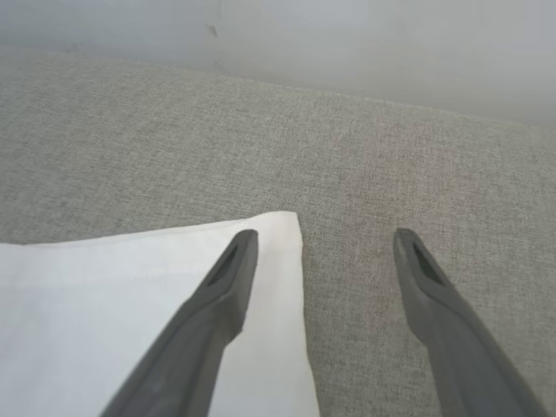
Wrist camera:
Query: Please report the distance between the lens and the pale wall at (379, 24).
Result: 27.3 cm or so.
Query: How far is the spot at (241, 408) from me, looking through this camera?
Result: Looks like 11.9 cm.
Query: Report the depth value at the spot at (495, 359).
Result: Around 5.9 cm.
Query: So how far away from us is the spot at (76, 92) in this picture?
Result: The camera is 21.0 cm from the spot at (76, 92).
